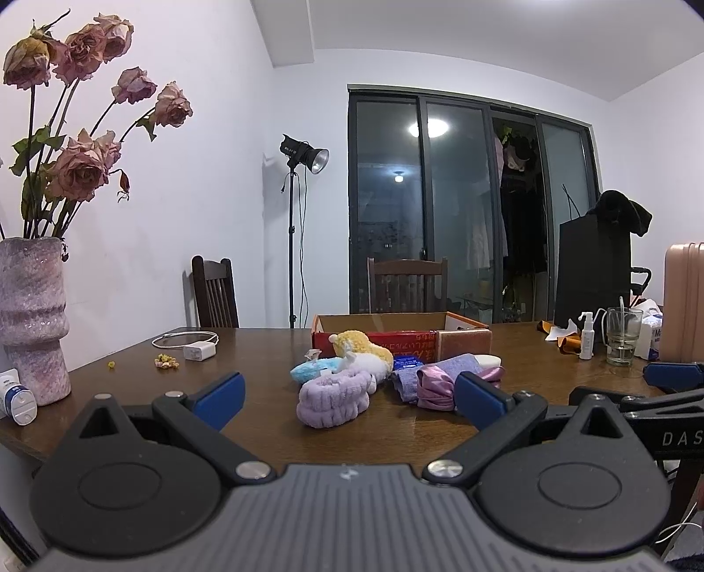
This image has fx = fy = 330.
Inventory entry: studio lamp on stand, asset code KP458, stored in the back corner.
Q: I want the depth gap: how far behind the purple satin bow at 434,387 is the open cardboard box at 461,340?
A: About 6.3 inches.
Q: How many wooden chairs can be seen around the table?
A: Two wooden chairs can be seen.
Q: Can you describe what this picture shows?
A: A robot gripper faces a dark wooden table holding soft fabric items, an open box and a vase of dried-looking roses, in a white-walled room with sliding glass doors and a lamp on a stand.
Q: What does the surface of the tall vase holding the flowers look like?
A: It has a rough, mottled surface in pinkish and greyish tones.
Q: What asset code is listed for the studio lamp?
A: The asset code listed is KP458.
